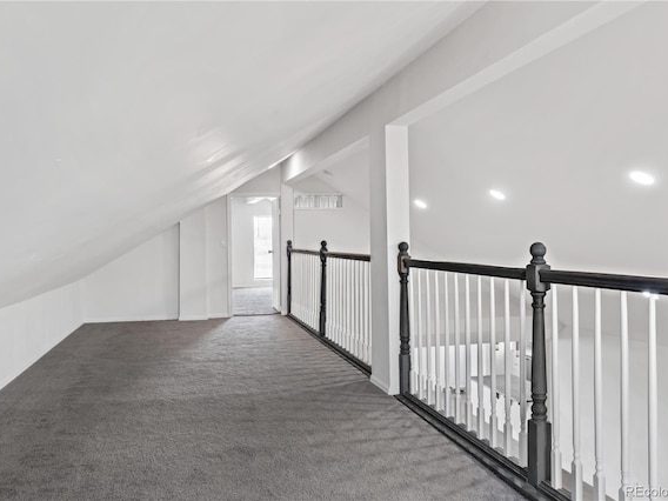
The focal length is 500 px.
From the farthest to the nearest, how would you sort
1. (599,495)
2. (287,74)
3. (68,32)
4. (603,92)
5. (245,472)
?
(603,92)
(245,472)
(599,495)
(287,74)
(68,32)

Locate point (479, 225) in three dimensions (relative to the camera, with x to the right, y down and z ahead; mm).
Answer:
(1457, -254, 5099)

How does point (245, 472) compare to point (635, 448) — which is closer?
point (245, 472)

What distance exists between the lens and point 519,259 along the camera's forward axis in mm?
5071

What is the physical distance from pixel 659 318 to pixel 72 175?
459 cm

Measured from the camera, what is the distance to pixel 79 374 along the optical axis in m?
3.89

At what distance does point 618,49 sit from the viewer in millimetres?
2541

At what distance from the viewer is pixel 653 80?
2.53 meters

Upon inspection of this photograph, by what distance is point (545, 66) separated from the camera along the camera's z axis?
2.93m

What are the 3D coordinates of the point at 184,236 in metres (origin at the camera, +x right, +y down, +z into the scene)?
(-1.97, -0.18, 6.60)

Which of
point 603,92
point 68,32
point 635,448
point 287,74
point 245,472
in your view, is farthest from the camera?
point 635,448

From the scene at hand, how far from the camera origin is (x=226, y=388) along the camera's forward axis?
11.3 ft

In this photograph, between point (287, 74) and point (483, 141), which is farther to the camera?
point (483, 141)

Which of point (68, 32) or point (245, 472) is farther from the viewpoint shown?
point (245, 472)

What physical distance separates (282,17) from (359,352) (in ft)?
11.7

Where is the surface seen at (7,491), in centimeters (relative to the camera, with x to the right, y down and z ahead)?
(-133, 98, 203)

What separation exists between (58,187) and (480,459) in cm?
205

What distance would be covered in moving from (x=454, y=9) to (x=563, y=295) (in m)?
3.64

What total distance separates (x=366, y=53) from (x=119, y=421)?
235cm

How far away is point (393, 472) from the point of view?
2.19 metres

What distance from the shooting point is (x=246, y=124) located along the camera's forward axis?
200 centimetres

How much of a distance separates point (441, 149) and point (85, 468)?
3.54m

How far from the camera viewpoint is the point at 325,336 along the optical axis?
17.0 ft
